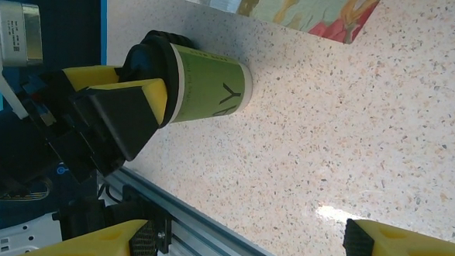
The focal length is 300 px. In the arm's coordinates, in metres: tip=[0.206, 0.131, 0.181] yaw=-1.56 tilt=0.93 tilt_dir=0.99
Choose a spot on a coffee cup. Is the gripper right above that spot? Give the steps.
Coffee cup: pixel (205, 91)
Going straight down, the gripper lands at: (435, 168)
Error right in the picture: about -0.178 m
Error up in the picture: about 0.065 m
Picture right, in the arm's axes = (cos(yaw), sin(yaw)) = (cos(-1.56), sin(-1.56)) = (0.011, -1.000)
Picture up, in the arm's axes = (-sin(yaw), cos(yaw)) = (1.000, 0.011)
Move = error right * picture right + error up * picture up = -0.178 * (0.011, -1.000) + 0.065 * (1.000, 0.011) = (0.063, 0.179) m
New position = tip + move = (0.206, 0.131) + (0.063, 0.179) = (0.269, 0.310) m
Length of the move = sqrt(0.063^2 + 0.179^2) = 0.190 m
Lined up (within 0.02 m)? 0.190 >= 0.02, so no
